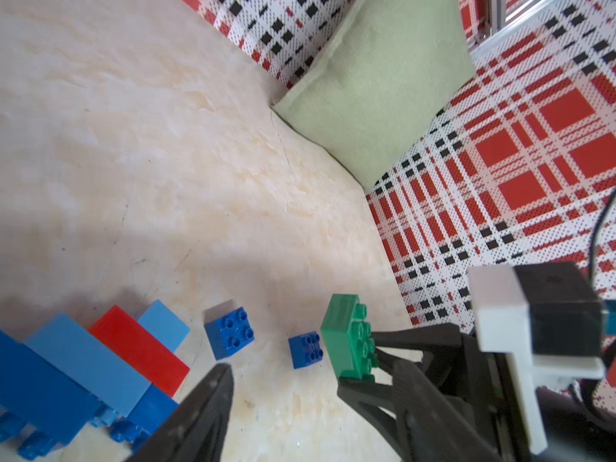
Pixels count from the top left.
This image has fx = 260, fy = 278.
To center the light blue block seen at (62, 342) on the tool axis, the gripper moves 13.0 cm left and 2.3 cm down.
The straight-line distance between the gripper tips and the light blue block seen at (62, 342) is 13.7 cm.
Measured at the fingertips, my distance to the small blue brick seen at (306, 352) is 20.9 cm.
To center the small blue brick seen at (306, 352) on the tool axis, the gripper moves 0.5 cm left and 15.7 cm down.
